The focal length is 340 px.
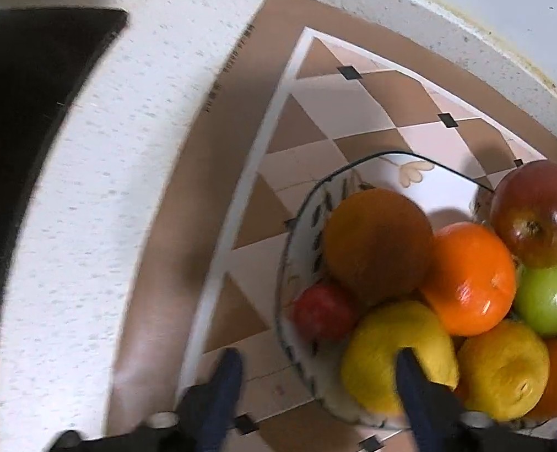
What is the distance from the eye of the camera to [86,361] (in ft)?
0.537

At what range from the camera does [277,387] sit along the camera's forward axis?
177 millimetres

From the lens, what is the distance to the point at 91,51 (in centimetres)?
19.4

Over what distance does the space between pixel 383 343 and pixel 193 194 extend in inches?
5.06

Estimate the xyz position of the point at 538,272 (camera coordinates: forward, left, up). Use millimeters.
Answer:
(170, -167, -26)

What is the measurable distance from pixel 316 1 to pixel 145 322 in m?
0.258

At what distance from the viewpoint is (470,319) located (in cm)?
14.6

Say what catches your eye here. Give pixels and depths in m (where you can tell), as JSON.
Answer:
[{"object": "glass bowl", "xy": [308, 216]}, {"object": "red-green apple", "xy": [540, 213], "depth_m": 0.138}, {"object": "small red fruit", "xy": [322, 312], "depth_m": 0.148}, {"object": "white speckled counter", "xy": [104, 199], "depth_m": 0.182}, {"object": "white wall", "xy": [534, 2]}]

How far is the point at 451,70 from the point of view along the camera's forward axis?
0.779 feet

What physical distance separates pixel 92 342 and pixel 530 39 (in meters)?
0.373

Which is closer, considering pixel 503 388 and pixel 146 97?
pixel 503 388

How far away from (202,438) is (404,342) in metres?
0.095

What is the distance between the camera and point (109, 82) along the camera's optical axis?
0.195 metres

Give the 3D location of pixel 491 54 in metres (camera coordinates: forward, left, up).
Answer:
(0.209, -0.165, 0.146)

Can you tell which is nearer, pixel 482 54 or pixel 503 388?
pixel 503 388

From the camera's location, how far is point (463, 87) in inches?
9.33

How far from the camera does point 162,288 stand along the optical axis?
0.178m

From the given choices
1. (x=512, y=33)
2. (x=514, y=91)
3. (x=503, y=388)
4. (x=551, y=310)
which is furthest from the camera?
(x=514, y=91)
